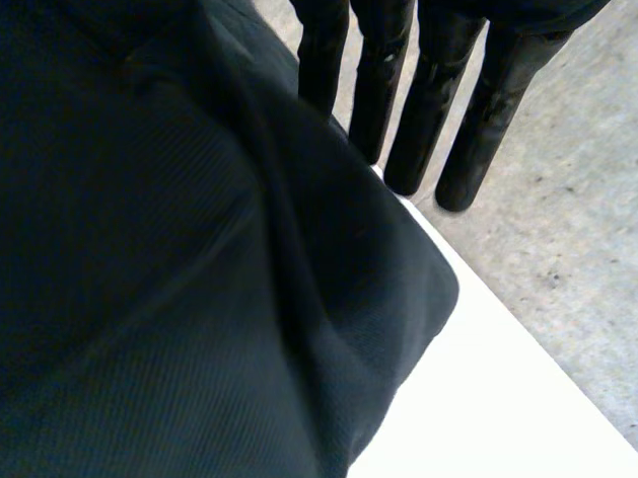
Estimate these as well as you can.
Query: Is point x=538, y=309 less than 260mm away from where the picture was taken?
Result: no
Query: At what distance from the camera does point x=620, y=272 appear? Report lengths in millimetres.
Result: roughly 500mm
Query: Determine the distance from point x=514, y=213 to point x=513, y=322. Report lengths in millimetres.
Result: roughly 155mm
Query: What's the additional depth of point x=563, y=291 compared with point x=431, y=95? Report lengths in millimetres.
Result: roughly 402mm
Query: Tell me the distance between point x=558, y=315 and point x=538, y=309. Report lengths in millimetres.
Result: roughly 25mm
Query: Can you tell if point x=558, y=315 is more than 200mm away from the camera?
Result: yes
